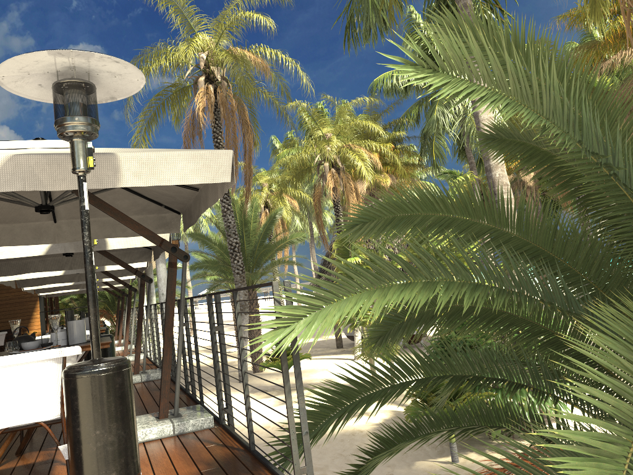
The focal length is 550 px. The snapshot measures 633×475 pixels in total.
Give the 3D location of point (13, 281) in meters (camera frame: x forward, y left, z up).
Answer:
(10.82, 5.97, -1.07)

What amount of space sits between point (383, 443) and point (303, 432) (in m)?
1.42

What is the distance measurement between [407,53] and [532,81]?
0.66m

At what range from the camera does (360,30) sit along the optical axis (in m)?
13.1

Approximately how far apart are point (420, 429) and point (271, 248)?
564 inches

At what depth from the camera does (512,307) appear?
3.85 metres

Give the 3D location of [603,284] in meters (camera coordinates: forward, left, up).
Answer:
(3.26, -1.71, -0.34)

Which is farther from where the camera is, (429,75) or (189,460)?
(189,460)

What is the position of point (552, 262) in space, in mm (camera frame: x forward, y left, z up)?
(3346, -1443, -217)

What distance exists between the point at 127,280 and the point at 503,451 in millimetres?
14136

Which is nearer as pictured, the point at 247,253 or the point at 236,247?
the point at 236,247

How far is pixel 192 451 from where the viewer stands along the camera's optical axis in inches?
138

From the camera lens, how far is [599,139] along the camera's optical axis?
2.59 meters

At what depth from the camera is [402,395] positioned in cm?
1264

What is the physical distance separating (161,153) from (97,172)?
1.25ft

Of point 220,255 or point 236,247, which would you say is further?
point 220,255

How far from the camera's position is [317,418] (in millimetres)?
3218

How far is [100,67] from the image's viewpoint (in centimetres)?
275

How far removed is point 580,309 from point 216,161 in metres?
2.25

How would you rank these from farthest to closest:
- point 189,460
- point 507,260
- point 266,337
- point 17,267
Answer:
1. point 17,267
2. point 507,260
3. point 189,460
4. point 266,337

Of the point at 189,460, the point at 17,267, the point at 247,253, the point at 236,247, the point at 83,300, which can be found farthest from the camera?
the point at 83,300

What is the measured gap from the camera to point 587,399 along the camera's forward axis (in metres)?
1.30

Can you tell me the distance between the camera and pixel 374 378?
3.22 m
